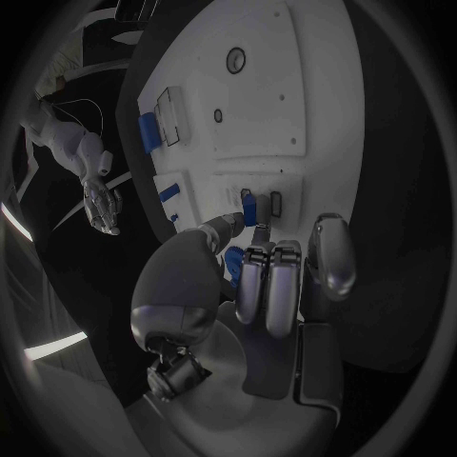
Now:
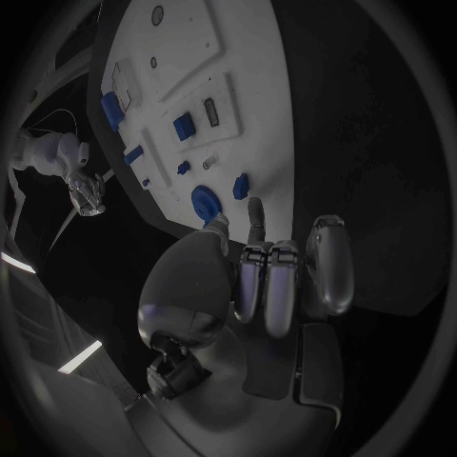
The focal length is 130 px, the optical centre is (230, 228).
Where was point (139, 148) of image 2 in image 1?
[175, 186]
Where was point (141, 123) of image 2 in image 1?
[182, 163]
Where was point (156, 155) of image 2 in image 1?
[194, 202]
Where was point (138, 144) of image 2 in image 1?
[175, 182]
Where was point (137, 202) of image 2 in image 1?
[154, 222]
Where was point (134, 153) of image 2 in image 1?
[170, 191]
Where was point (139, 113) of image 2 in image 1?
[182, 153]
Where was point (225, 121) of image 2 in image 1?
[287, 218]
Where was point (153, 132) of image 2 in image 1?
[196, 180]
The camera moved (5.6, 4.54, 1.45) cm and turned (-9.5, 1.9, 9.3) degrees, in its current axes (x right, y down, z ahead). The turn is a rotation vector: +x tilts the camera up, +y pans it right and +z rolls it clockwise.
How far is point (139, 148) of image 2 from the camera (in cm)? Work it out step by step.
Match in image 1: (175, 186)
Lens distortion: too large to triangulate
Estimated depth ≈ 19.2 cm
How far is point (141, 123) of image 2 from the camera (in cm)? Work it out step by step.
Match in image 1: (182, 163)
Lens distortion: too large to triangulate
Estimated depth ≈ 17.3 cm
